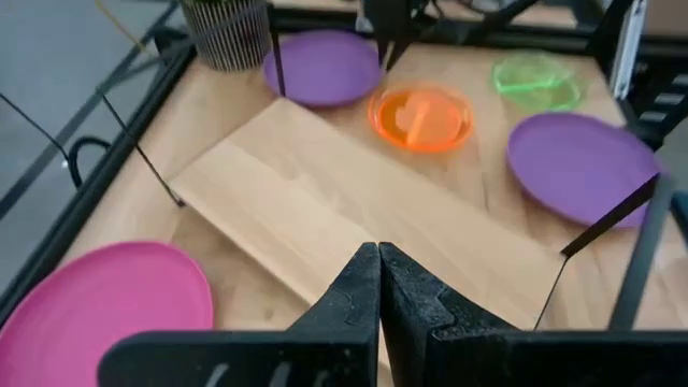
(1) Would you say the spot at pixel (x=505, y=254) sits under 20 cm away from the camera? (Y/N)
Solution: N.
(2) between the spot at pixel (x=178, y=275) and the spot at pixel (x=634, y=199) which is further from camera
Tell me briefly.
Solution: That would be the spot at pixel (x=178, y=275).
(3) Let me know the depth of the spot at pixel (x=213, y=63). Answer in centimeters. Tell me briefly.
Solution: I'd estimate 60 cm.
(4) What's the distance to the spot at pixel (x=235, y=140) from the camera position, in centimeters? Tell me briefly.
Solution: 44 cm from the camera.
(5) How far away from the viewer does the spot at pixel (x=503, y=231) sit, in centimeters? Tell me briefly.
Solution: Estimated at 37 cm.
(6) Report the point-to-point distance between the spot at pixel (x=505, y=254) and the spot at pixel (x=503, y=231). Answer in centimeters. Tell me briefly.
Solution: Around 3 cm, point to point.
